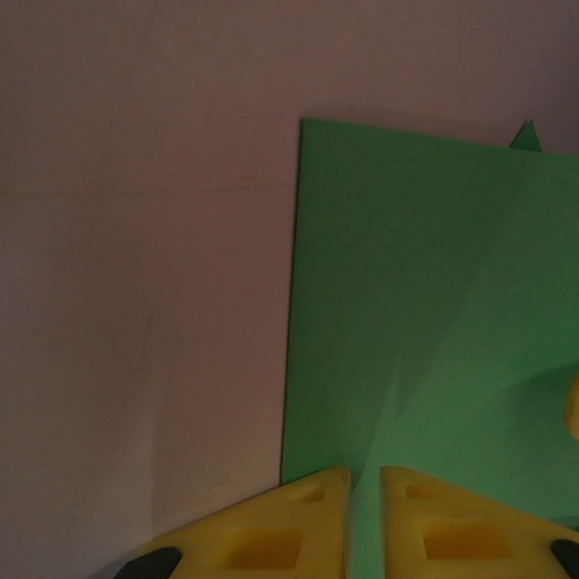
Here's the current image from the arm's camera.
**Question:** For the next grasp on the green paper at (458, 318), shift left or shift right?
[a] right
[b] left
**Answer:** a

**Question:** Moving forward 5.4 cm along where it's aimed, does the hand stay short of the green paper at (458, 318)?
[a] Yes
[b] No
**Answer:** b

